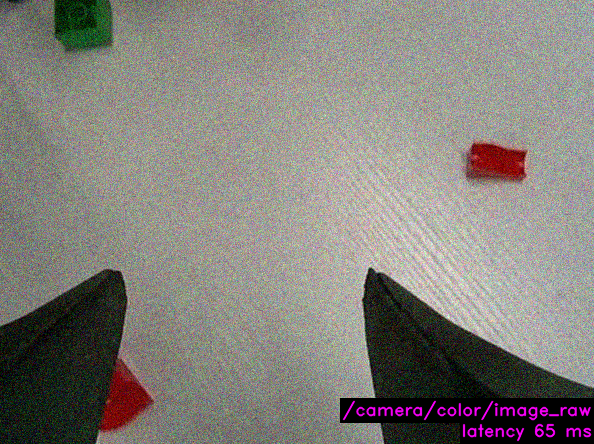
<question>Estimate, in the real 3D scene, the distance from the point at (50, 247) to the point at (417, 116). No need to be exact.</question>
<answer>25 cm</answer>
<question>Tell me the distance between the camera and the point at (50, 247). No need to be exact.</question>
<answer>36 cm</answer>
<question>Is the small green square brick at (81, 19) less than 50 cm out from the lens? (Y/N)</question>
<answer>Y</answer>
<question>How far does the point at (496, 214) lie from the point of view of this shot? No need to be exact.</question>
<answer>33 cm</answer>
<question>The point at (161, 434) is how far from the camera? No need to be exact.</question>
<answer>33 cm</answer>
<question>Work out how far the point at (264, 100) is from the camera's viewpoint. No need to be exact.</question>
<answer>36 cm</answer>
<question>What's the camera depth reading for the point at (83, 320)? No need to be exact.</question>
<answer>12 cm</answer>
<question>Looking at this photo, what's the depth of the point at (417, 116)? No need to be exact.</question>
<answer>35 cm</answer>
